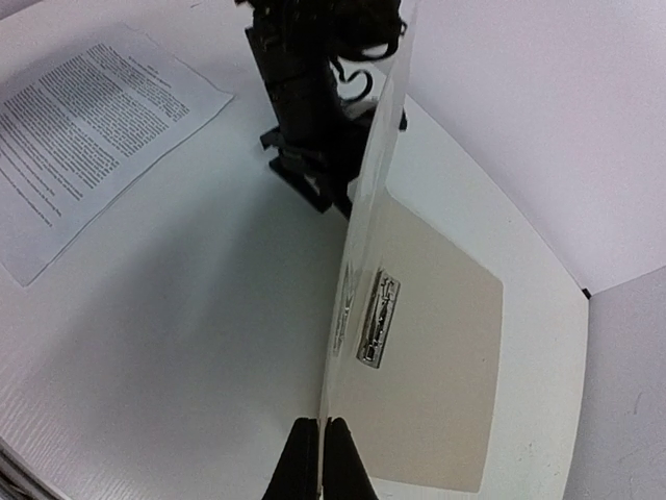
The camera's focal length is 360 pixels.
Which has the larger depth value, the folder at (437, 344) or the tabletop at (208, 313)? The folder is further.
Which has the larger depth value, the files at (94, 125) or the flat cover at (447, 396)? The flat cover is further.
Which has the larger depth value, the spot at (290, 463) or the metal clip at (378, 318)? The metal clip at (378, 318) is further.
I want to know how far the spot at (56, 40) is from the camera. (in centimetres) Estimated at 29.7 centimetres.
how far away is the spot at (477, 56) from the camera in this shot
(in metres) The depth is 0.492 metres.
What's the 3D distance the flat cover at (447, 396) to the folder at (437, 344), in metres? 0.063 metres
